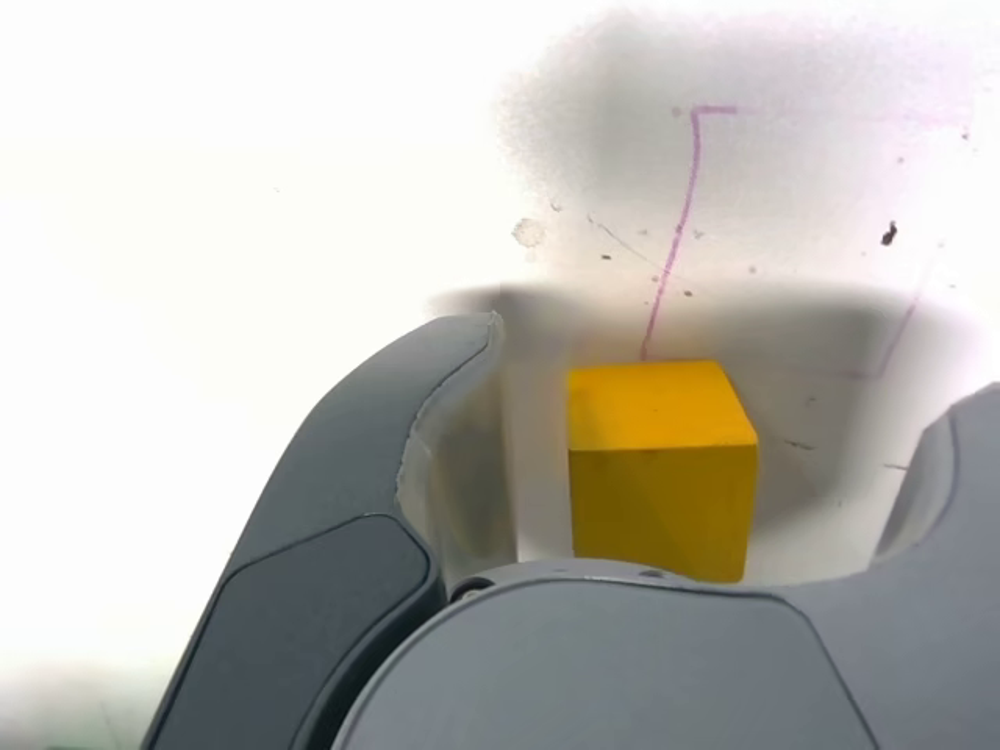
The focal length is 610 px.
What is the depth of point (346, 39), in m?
0.133
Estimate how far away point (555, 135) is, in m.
0.139
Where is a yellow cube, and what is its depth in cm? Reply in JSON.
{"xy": [658, 485], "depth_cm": 13.0}
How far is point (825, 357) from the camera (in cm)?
15.9
